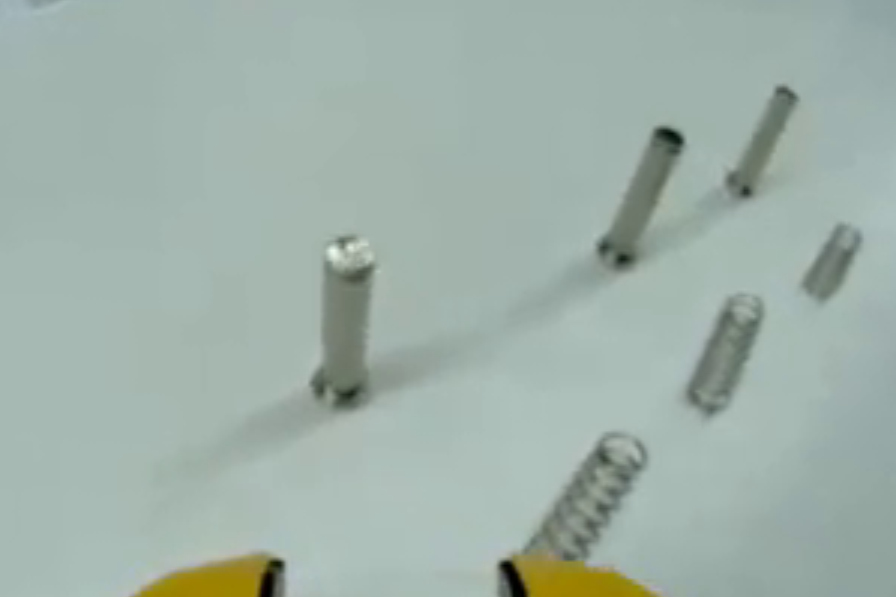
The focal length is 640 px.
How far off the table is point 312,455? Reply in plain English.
Its height is 0.0 cm.

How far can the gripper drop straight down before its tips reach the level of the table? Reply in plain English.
The drop is 3.9 cm.

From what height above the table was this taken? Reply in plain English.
It's 16.3 cm up.

